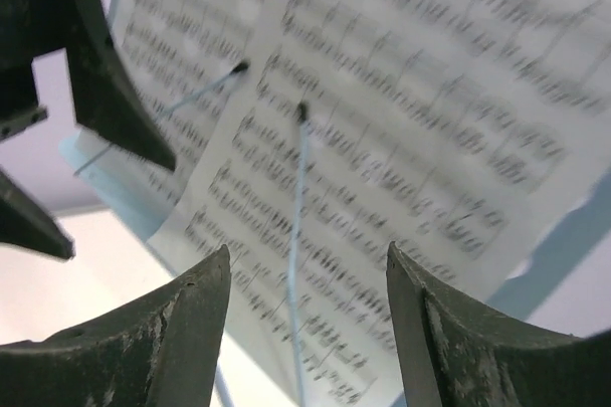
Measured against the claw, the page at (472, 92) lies right.
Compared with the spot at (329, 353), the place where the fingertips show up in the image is higher.
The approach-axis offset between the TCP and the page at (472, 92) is 0.09 m.
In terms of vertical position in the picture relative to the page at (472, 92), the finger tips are further down.
